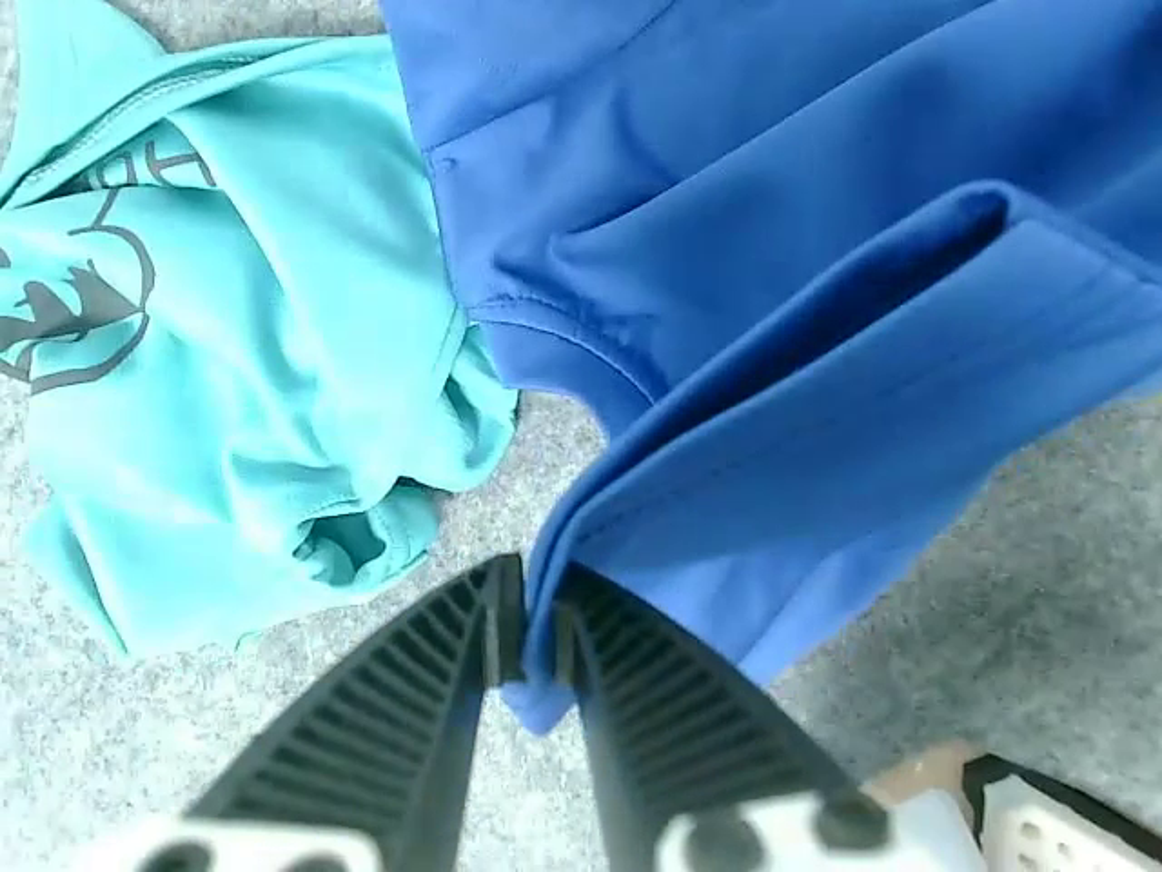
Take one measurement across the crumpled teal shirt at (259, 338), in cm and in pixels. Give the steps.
True size ~ 17.0 cm
Edges: (259, 40), (259, 631)
Size in the image = 631 - 40 = 591 px
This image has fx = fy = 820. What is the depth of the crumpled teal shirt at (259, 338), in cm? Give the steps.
Distance = focal length * true size / size in the image = 820 * 17.0 / 591 = 23.6 cm
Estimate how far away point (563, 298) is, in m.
0.209
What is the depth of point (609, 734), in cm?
9.4
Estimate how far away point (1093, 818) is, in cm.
23.1
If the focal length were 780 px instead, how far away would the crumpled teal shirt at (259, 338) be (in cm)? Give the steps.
Distance = focal length * true size / size in the image = 780 * 17.0 / 591 = 22.4 cm
